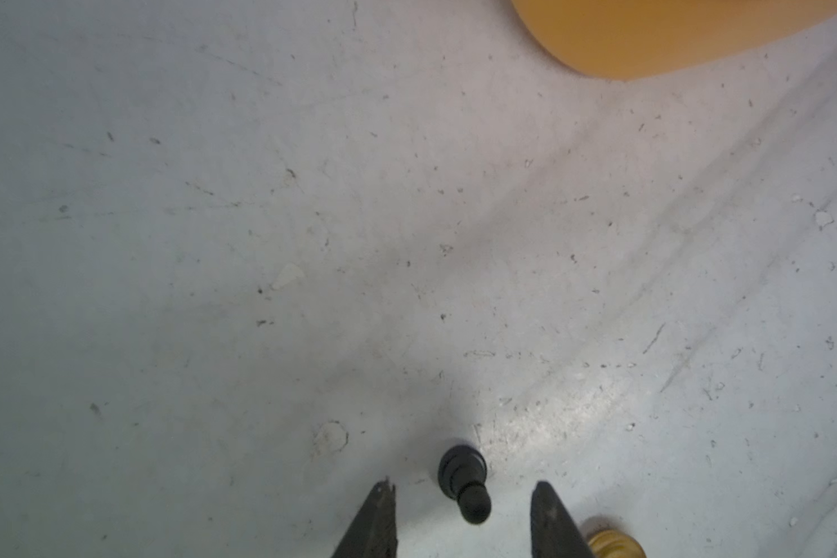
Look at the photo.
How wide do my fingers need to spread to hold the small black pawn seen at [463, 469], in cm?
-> 1.4 centimeters.
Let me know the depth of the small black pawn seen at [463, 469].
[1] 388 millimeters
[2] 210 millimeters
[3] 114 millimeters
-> 3
